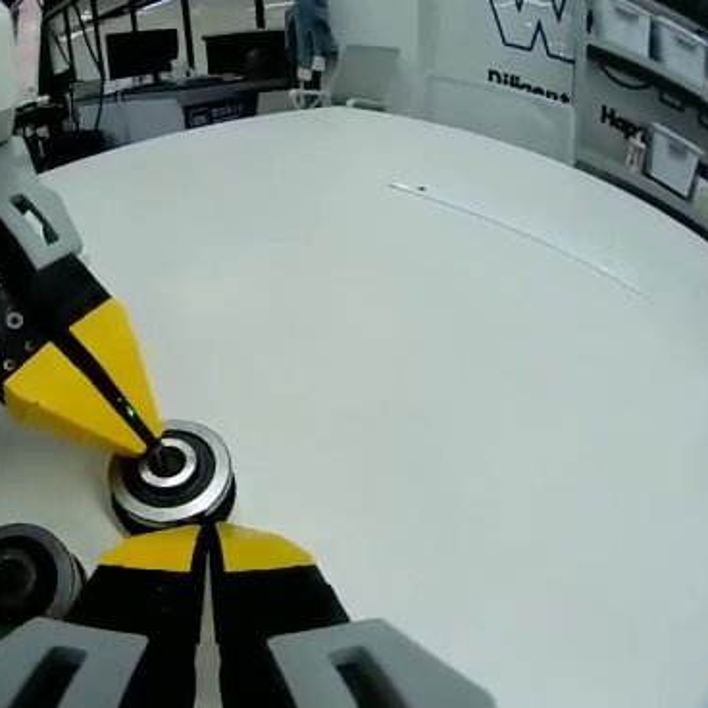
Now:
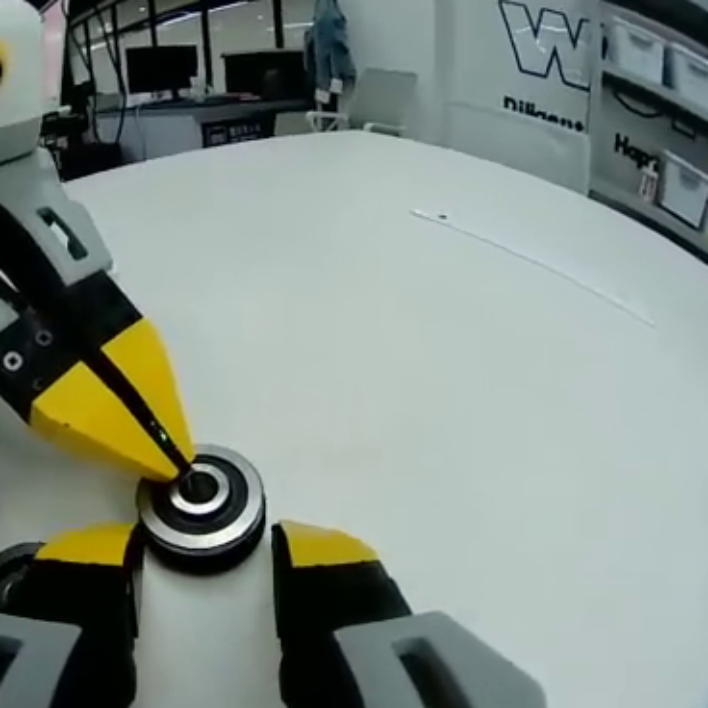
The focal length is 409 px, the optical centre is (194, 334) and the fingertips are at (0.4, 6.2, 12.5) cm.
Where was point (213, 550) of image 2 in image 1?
[180, 522]
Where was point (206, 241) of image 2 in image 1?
[184, 222]
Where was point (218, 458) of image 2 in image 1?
[187, 433]
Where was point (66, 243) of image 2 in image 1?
[39, 229]
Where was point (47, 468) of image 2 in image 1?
[29, 453]
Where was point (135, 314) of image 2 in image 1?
[103, 294]
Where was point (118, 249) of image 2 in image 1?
[92, 234]
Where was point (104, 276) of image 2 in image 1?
[74, 259]
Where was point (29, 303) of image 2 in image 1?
[2, 288]
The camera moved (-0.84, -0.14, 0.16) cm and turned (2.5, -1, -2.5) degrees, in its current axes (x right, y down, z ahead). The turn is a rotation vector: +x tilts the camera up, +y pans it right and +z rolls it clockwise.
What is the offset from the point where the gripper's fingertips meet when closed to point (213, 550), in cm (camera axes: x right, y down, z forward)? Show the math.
In image 1: (180, 522)
Lens distortion: too large to triangulate
Estimated depth: about 11.1 cm
Right of the camera: about 0.6 cm
Down from the camera: about 6.5 cm
Offset = (right, down, depth) - fingertips = (0.6, 6.5, 11.1) - (0.4, 6.2, 12.5) = (0.2, 0.3, -1.4) cm
Between the fingers? yes
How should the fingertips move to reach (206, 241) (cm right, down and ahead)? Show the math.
In image 1: (184, 222)
Lens distortion: small
With the camera's turn undone = (184, 222) rotated by (-2.5, 1, 2.5) degrees = (196, 241)
Parallax in x = 196 - 206 = -10 px
Pixels from centre = 196 - 194 = 2 px
Depth = (focal length * move right - pixels from centre * move ahead) / parallax = (409 * (-0.84) - 2 * 0.16) / (-10) = (-343.56 - 0.32) / (-10) = -343.88 / (-10) = 34.4 cm
Right of the camera: about 1.0 cm
Down from the camera: about -8.0 cm
Offset = (right, down, depth) - fingertips = (1.0, -8.0, 34.4) - (0.4, 6.2, 12.5) = (0.6, -14.2, 21.9) cm
Between the fingers? no
